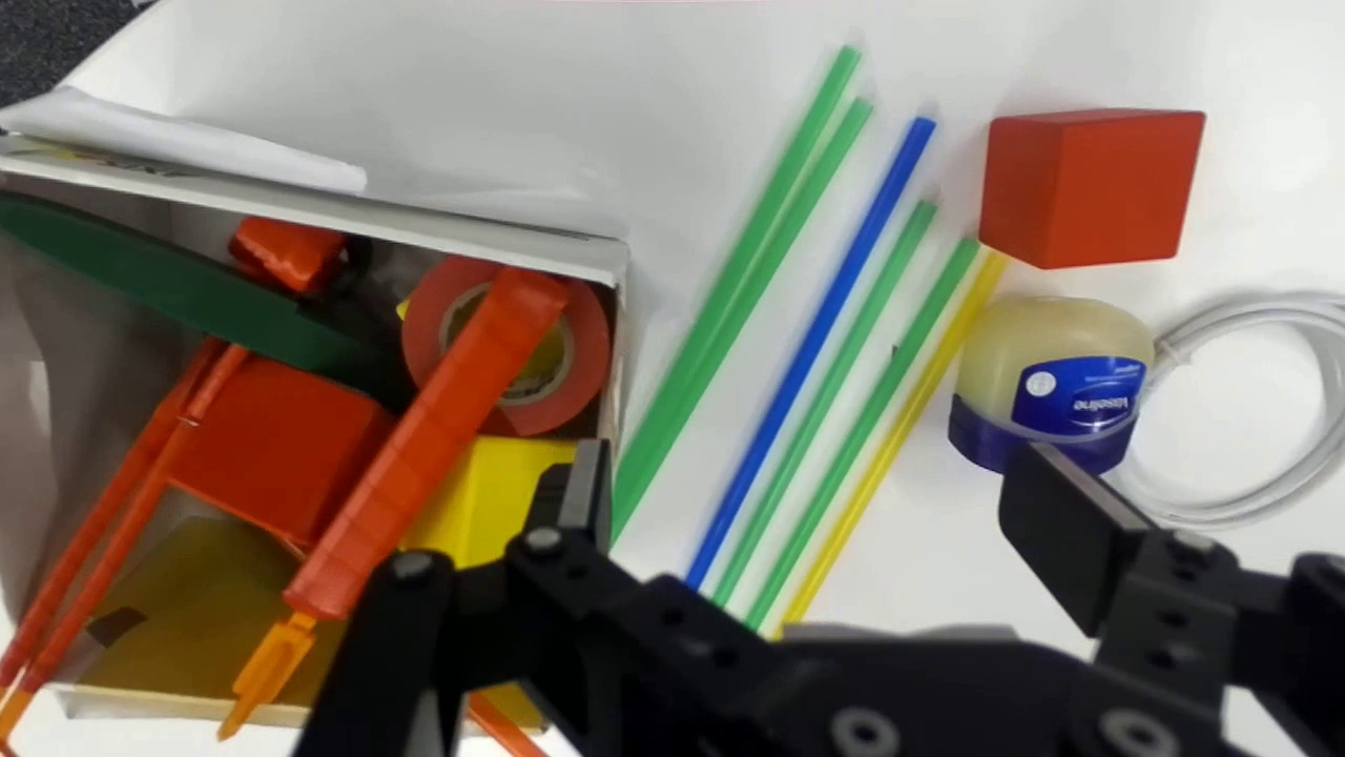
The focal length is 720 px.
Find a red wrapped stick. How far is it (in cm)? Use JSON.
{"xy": [431, 442], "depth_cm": 22.0}
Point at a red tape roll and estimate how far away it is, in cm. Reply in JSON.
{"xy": [583, 362], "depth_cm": 23.5}
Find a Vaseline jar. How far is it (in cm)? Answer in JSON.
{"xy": [1051, 380], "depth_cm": 27.7}
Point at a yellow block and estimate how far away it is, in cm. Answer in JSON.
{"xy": [504, 485], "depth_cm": 24.0}
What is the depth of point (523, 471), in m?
0.24
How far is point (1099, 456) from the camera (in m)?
0.29
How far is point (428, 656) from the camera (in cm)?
8.9
